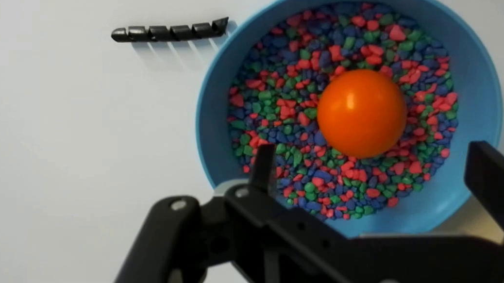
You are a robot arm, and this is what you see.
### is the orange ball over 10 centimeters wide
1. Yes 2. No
2

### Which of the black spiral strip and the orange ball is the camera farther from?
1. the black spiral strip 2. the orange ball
1

